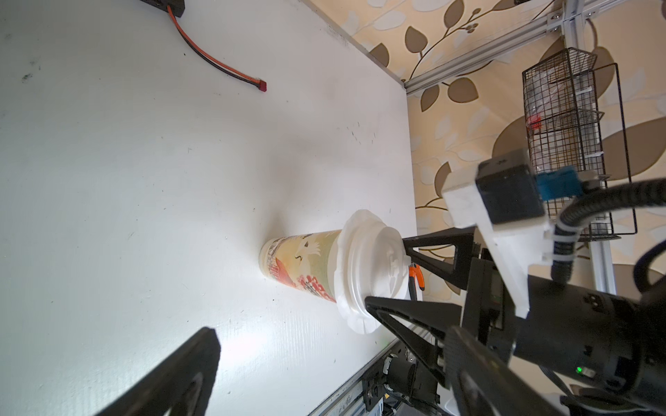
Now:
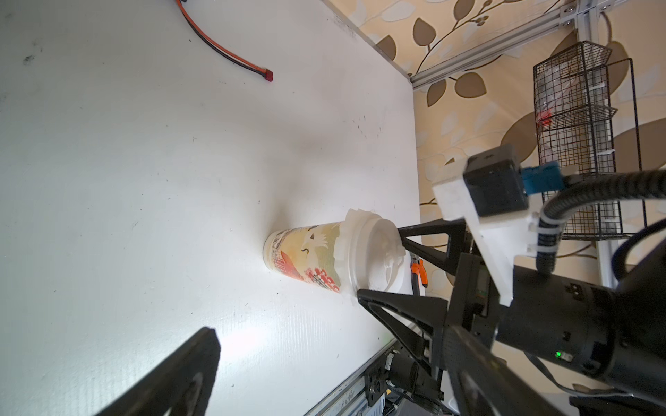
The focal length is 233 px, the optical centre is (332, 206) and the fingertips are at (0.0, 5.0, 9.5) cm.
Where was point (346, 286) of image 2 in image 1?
[341, 293]
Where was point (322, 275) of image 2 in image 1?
[313, 282]
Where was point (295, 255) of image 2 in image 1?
[289, 262]
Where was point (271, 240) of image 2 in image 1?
[267, 247]
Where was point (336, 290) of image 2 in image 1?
[327, 297]
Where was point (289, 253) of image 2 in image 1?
[284, 260]
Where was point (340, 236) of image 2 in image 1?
[336, 245]
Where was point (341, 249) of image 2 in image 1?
[339, 257]
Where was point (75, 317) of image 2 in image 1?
[71, 327]
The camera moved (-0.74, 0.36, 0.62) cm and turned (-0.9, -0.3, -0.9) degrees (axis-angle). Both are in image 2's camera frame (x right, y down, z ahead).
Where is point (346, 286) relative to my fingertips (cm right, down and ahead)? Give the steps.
Match in image 1: (341, 293)
Lens distortion: small
Corrected for the turn = (341, 293) rotated by (0.9, 0.3, 0.9) degrees = (341, 289)
Parallax in x = 341 − 346 = -5 px, too small to triangulate
Depth by eye ≈ 22.6 cm
Right of the camera ≈ 1.4 cm
Down from the camera ≈ 7.3 cm
From the fingertips = (right, down, depth) − fingertips = (1.4, 7.3, 22.6) − (0.0, 5.0, 9.5) = (1.4, 2.3, 13.1) cm
If I closed now, would that point be between the fingertips? no
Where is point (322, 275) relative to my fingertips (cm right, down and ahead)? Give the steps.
Match in image 1: (313, 282)
Lens distortion: small
Corrected for the turn = (313, 282) rotated by (0.9, 0.3, 0.9) degrees = (313, 278)
Parallax in x = 313 − 322 = -9 px, too small to triangulate
Depth by eye ≈ 24.4 cm
Right of the camera ≈ -1.0 cm
Down from the camera ≈ 6.8 cm
From the fingertips = (right, down, depth) − fingertips = (-1.0, 6.8, 24.4) − (0.0, 5.0, 9.5) = (-1.0, 1.8, 14.9) cm
If I closed now, would that point be between the fingertips? no
